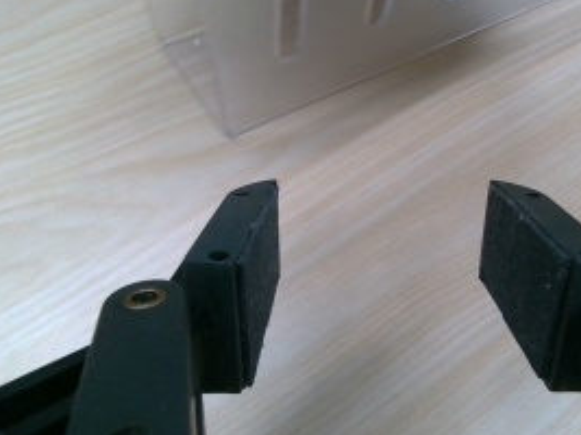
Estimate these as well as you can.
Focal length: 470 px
How far away from the viewer does the rack at x=327, y=25 sit?
Around 168 mm
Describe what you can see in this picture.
Two black gripper fingers are held open over a pale tabletop, with part of a translucent plastic object with slots standing at the top of the view.
Would the point at x=549, y=151 be farther from the viewpoint than the point at x=240, y=29?
Yes
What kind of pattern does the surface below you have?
Light wood grain
Between the point at x=286, y=164 and the point at x=403, y=277, which is at greater depth?
The point at x=286, y=164
